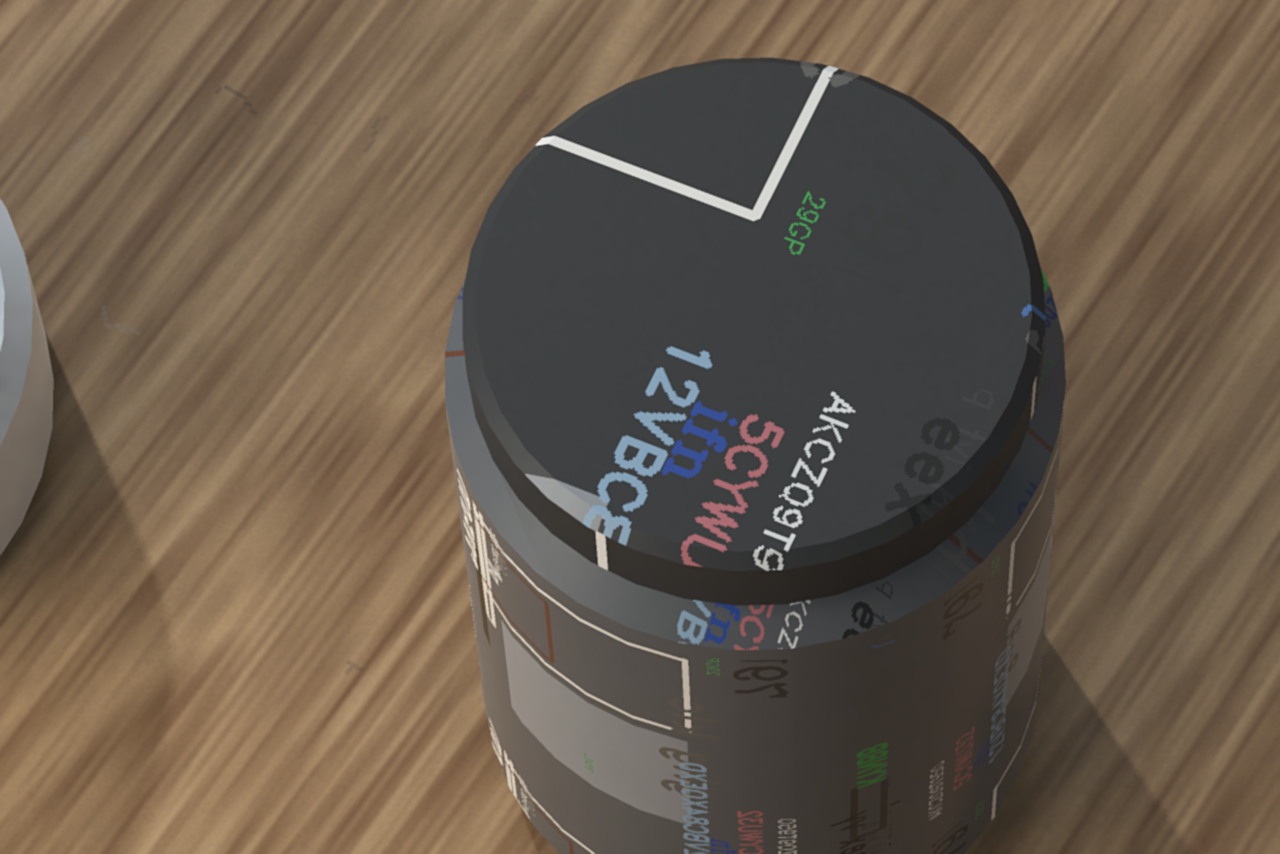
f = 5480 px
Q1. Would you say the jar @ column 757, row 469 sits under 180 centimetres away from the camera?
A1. yes

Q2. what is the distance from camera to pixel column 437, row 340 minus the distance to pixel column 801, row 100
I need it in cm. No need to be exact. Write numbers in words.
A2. thirteen centimetres

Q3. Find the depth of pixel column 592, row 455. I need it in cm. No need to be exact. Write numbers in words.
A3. seventy-five centimetres

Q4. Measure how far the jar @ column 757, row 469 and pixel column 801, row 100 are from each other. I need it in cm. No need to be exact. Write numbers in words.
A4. six centimetres

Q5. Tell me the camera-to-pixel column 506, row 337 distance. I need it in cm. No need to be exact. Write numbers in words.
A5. seventy-six centimetres

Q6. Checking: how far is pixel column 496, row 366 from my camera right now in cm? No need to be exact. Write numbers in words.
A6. seventy-six centimetres

